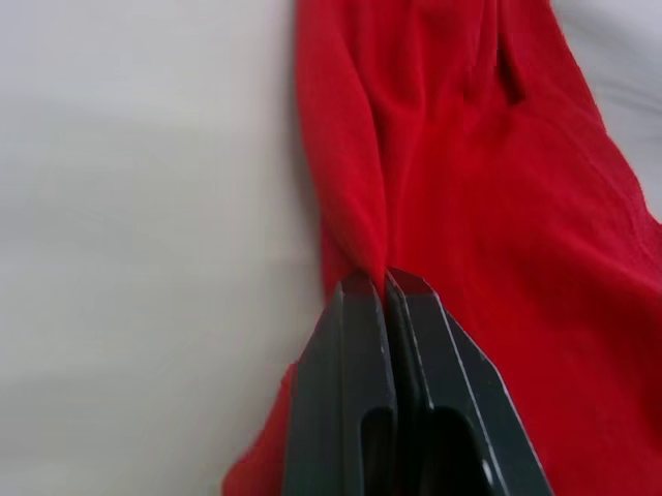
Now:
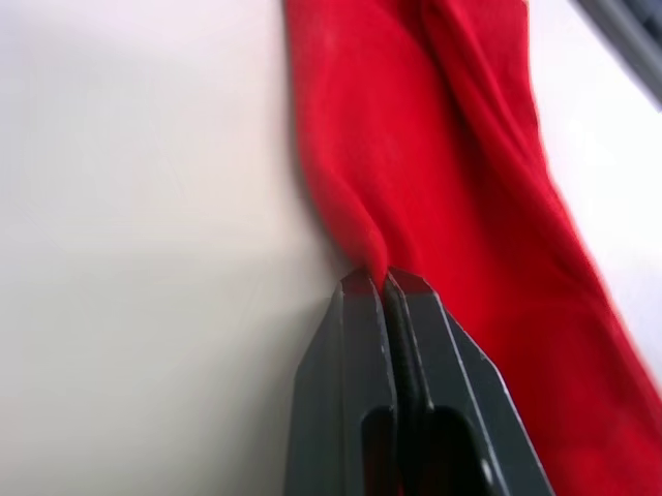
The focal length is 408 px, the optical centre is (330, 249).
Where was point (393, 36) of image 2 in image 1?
out of view
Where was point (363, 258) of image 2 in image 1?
on the gripper
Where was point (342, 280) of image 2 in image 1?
on the gripper
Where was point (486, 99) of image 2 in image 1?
out of view
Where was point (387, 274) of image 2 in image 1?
on the gripper
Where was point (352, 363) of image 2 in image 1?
on the gripper
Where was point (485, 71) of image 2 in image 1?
out of view
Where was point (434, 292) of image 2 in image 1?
on the gripper
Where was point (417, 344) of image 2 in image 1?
on the gripper
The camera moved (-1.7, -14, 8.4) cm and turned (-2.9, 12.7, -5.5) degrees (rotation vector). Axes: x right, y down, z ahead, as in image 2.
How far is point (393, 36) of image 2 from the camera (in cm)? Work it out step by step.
In image 1: out of view, so can't triangulate
Estimated depth: about 14.4 cm
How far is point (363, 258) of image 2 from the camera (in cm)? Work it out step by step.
In image 1: it moves with the camera, so can't triangulate
Estimated depth: about 9.2 cm
